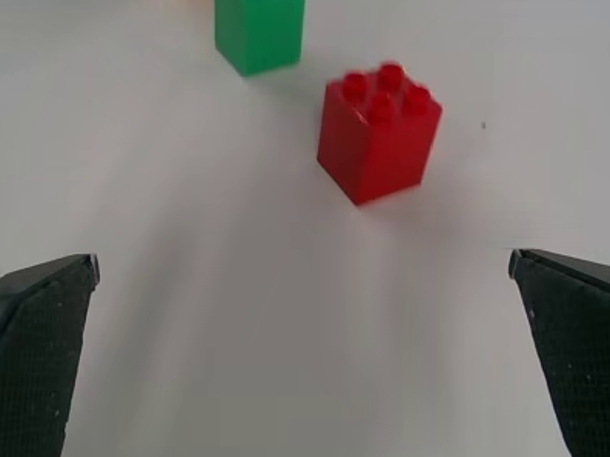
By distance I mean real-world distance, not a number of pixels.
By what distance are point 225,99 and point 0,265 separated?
0.401ft

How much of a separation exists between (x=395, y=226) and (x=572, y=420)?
14.3 centimetres

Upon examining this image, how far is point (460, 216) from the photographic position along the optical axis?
0.765 ft

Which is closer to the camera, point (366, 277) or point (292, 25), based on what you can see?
point (366, 277)

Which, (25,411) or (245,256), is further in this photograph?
(245,256)

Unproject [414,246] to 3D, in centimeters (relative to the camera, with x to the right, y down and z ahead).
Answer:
(3.9, 0.6, 22.0)

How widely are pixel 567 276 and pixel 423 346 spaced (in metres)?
0.106

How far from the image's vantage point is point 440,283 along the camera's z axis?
0.688 feet

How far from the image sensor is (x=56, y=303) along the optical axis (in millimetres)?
84

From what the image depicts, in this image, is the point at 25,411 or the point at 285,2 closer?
the point at 25,411

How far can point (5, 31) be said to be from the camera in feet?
0.971

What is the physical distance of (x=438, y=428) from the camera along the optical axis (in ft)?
0.566

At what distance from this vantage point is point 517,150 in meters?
0.263

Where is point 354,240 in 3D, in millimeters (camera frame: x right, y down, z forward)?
(18, 4, 220)

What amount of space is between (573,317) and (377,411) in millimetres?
98

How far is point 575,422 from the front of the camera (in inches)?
3.37

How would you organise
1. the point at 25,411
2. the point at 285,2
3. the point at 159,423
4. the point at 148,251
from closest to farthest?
1. the point at 25,411
2. the point at 159,423
3. the point at 148,251
4. the point at 285,2

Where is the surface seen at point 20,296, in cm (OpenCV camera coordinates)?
(-3.6, 0.9, 7.6)

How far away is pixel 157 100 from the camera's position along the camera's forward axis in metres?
0.267

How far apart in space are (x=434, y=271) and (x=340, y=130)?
0.202 ft

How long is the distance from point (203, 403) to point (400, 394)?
0.187 ft

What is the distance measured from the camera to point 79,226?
21.2cm

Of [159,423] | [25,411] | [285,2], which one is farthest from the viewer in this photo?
[285,2]
